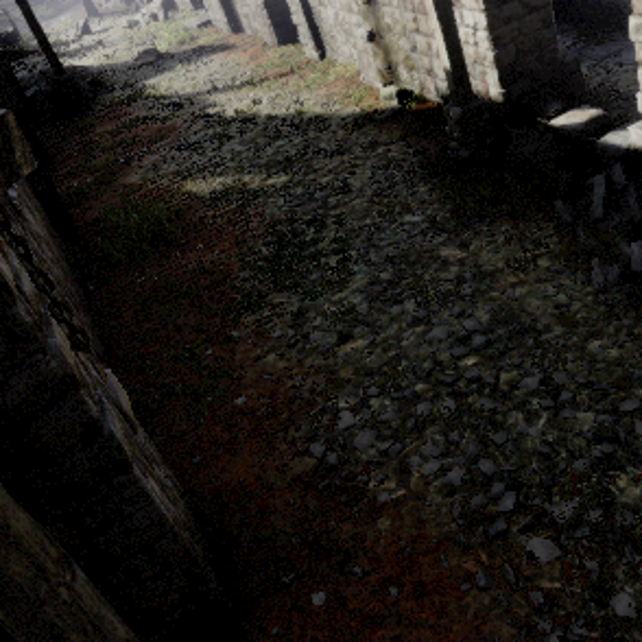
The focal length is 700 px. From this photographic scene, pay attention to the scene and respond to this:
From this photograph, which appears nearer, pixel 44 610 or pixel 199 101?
pixel 44 610

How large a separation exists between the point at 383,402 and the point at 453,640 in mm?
2670

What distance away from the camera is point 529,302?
8.25 meters

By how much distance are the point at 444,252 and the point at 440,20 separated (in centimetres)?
353

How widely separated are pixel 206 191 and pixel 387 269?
5.71 m

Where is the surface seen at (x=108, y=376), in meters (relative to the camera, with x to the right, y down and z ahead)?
(-1.70, 0.40, 6.17)

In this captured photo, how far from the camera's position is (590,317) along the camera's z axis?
7.70 meters

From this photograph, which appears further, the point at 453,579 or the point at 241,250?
the point at 241,250

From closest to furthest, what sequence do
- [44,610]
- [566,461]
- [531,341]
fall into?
[44,610] → [566,461] → [531,341]

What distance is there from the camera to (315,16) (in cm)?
1912

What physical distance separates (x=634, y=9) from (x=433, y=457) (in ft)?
18.0

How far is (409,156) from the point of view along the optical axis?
12701 mm

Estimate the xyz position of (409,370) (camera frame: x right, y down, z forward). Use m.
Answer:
(1.03, 0.51, 8.01)

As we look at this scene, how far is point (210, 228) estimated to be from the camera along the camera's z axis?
12.6 m

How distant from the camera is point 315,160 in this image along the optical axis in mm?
13810

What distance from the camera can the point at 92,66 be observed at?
2832 centimetres

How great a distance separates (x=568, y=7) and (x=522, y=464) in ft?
46.1

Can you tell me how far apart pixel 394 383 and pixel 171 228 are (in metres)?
6.02

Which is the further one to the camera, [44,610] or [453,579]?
[453,579]

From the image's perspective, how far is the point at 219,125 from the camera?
17.3m

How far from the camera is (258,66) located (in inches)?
848

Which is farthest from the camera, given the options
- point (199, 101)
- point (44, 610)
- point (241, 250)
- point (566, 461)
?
point (199, 101)

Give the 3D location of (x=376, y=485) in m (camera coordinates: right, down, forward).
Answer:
(0.56, 1.47, 6.83)
